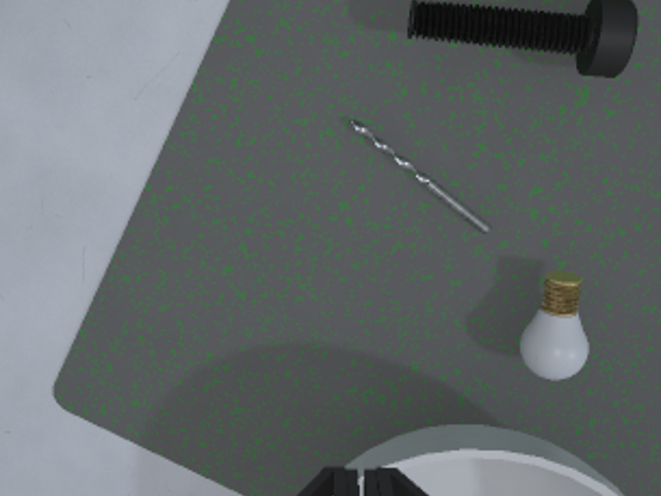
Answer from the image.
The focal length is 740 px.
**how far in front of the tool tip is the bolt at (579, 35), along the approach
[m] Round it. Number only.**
0.12

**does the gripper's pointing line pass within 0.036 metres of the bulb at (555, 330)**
No

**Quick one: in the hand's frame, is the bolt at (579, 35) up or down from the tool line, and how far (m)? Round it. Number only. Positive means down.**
-0.06

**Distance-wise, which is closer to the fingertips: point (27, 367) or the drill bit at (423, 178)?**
drill bit at (423, 178)

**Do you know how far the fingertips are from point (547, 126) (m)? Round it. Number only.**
0.15

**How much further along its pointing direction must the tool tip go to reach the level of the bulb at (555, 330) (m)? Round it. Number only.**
0.11

